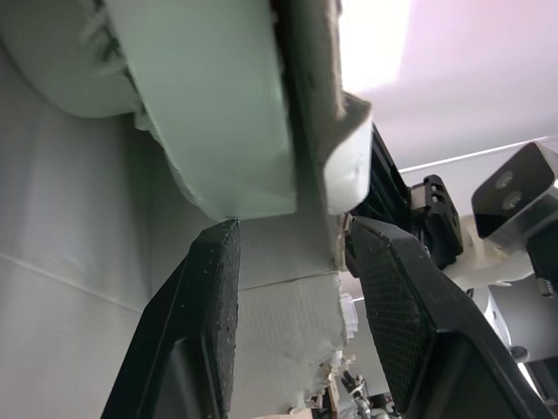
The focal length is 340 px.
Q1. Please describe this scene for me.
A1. Two black gripper fingers with textured inner faces reach towards a pale green object in what looks like a cardboard box. A torn cardboard edge runs down the picture, and beyond it are some black and white mechanical parts. The upper right is bright and has a pinkish tint.

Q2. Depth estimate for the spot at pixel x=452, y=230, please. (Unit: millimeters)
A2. 164

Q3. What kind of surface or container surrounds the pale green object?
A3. It seems to be inside an open cardboard box with plain, light-coloured sides.

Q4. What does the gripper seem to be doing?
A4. Reaching into a box, near a pale item

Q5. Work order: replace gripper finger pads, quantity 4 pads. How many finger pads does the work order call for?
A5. The work order calls for 4 pads.

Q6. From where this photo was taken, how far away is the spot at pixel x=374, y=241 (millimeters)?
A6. 80

